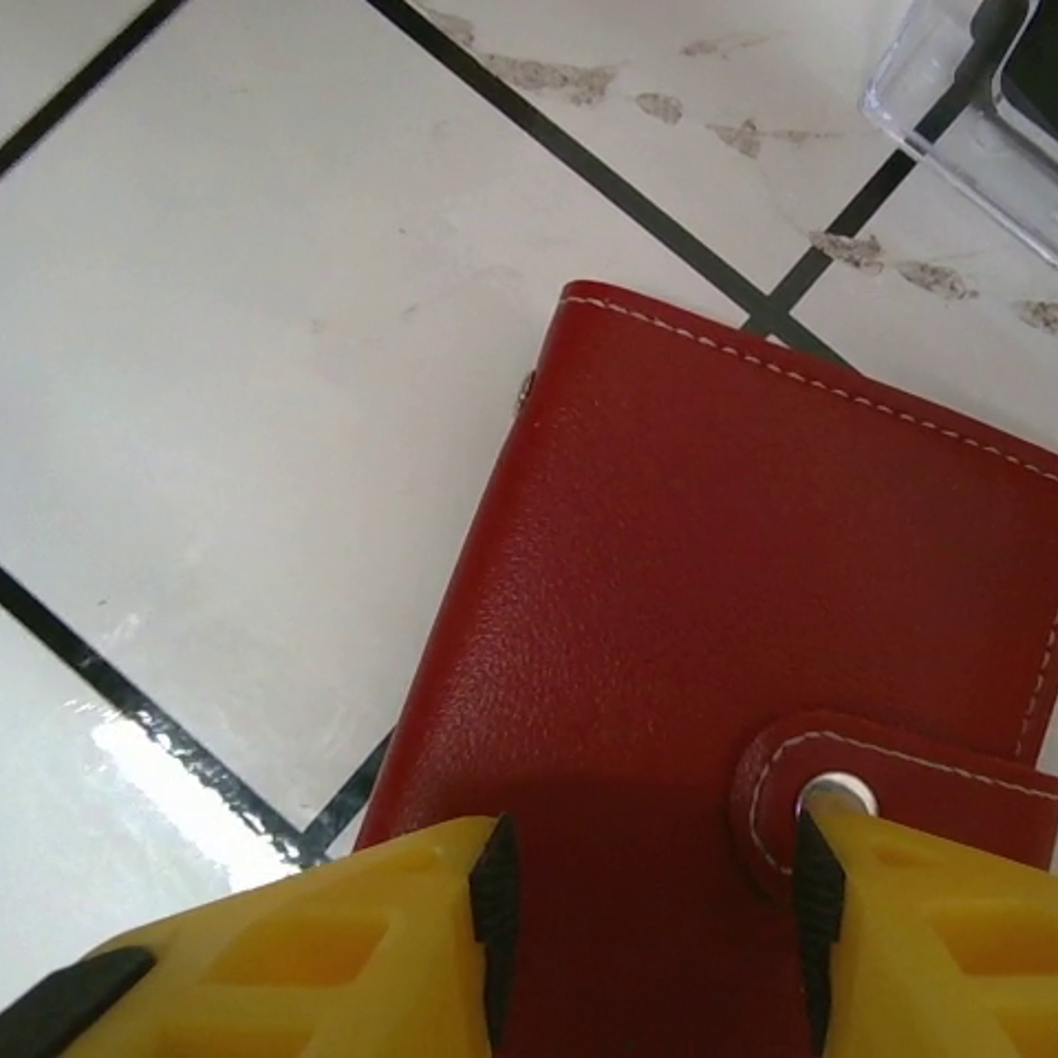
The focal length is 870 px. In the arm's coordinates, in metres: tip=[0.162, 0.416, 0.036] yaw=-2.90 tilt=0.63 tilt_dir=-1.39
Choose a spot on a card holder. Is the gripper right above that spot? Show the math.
Card holder: at (814, 552)
Going straight down, the gripper lands at: (651, 844)
Error right in the picture ≈ 0.021 m
Error up in the picture ≈ 0.034 m
Picture right, in the arm's axes = (cos(yaw), sin(yaw)) = (cos(-2.90), sin(-2.90)) = (-0.971, -0.239)
Picture up, in the arm's axes = (-sin(yaw), cos(yaw)) = (0.239, -0.971)
Move = error right * picture right + error up * picture up = 0.021 * (-0.971, -0.239) + 0.034 * (0.239, -0.971) = (-0.012, -0.038) m
New position = tip + move = (0.162, 0.416) + (-0.012, -0.038) = (0.150, 0.378) m
Distance to move = sqrt((-0.012)^2 + (-0.038)^2) = 0.040 m
Lined up (within 0.02 m)? 0.040 >= 0.02, so no
